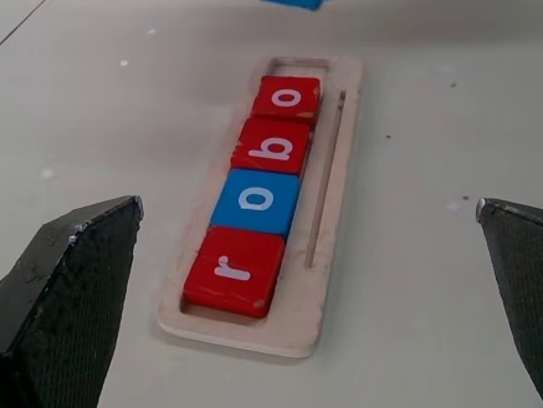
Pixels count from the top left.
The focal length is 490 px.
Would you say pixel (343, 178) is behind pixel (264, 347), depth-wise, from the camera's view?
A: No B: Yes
B
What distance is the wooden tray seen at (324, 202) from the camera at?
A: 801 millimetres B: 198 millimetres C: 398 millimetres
B
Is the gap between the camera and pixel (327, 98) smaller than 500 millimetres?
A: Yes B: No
A
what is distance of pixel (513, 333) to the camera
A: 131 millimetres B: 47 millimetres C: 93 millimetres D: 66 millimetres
C
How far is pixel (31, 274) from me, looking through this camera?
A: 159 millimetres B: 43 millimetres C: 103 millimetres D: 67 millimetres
D
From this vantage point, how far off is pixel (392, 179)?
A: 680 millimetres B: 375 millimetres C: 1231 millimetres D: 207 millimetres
D
